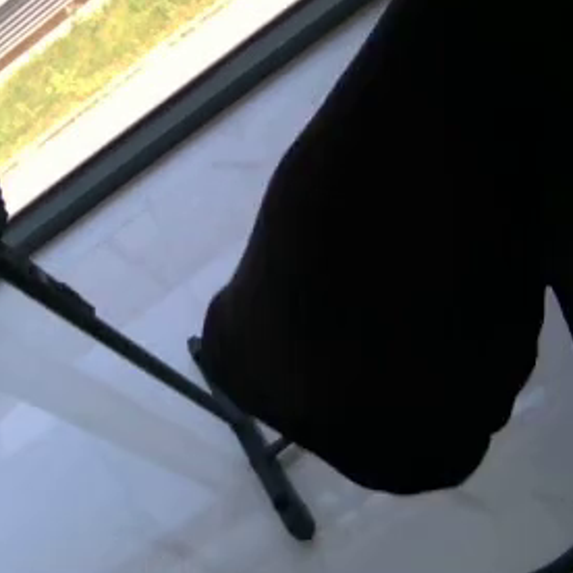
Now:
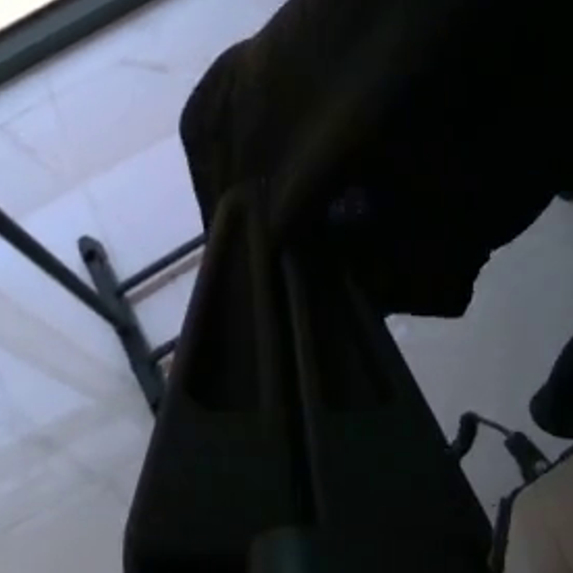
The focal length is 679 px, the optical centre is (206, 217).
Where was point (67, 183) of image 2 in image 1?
[172, 284]
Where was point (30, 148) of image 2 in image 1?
[135, 253]
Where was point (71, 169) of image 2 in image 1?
[175, 269]
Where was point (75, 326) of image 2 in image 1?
[192, 425]
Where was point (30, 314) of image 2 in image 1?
[148, 415]
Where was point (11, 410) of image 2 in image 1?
[138, 513]
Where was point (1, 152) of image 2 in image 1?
[106, 264]
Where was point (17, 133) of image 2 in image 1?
[122, 240]
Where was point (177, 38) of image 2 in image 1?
[263, 132]
